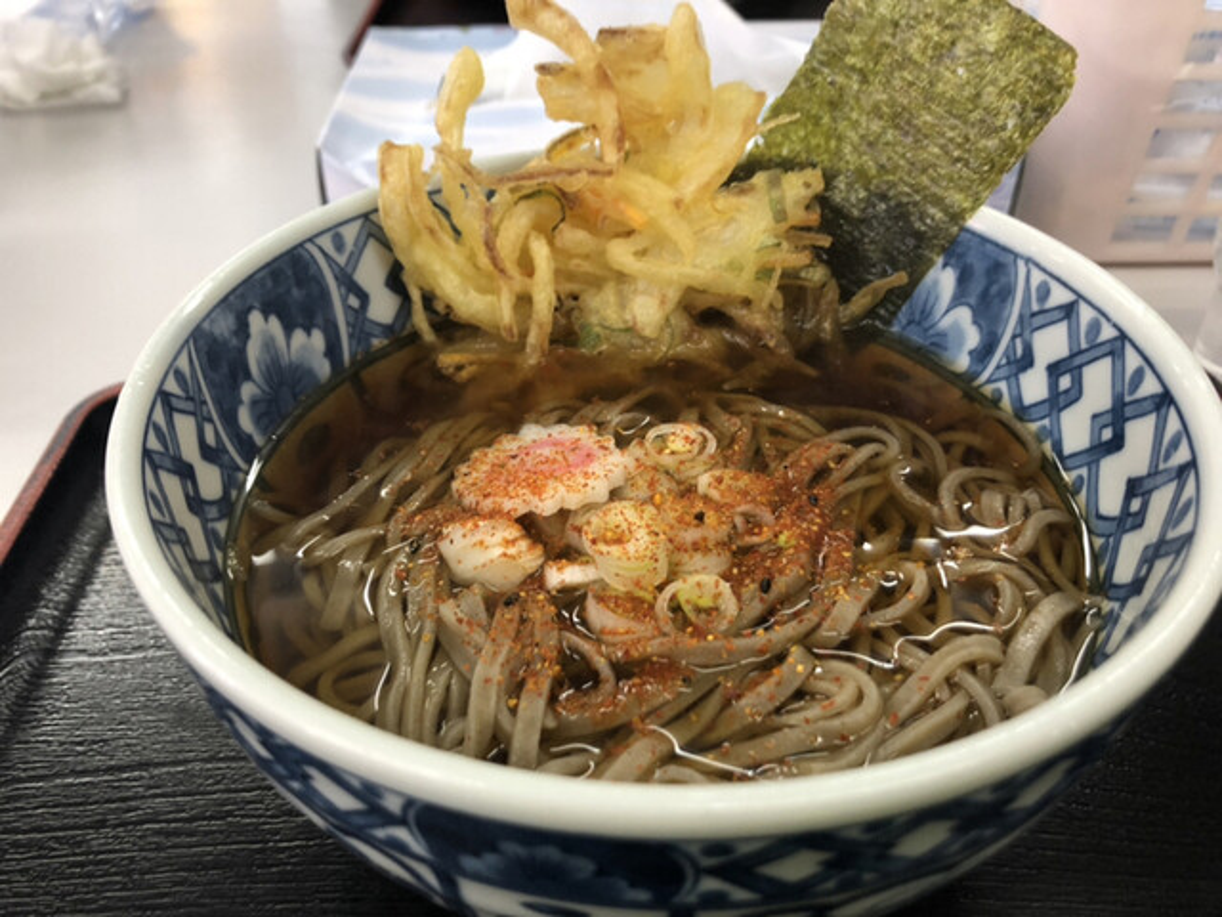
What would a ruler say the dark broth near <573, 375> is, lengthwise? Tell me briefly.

close to 145 mm

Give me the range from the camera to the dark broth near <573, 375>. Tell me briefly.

298 mm from the camera.

